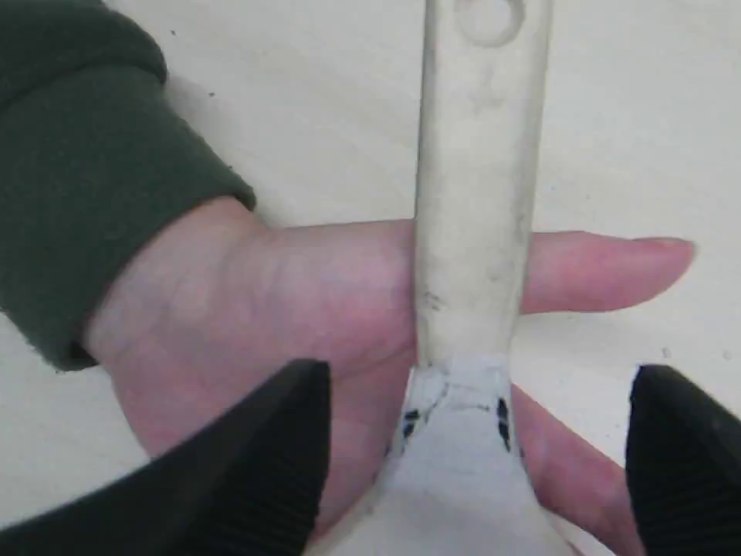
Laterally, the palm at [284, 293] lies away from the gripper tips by 40 mm left.
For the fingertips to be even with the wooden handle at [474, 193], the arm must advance 15 mm.
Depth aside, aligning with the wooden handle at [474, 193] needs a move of 2 mm left and 35 mm up.
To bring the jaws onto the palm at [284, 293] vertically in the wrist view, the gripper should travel 11 mm up.
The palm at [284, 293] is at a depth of 141 mm.
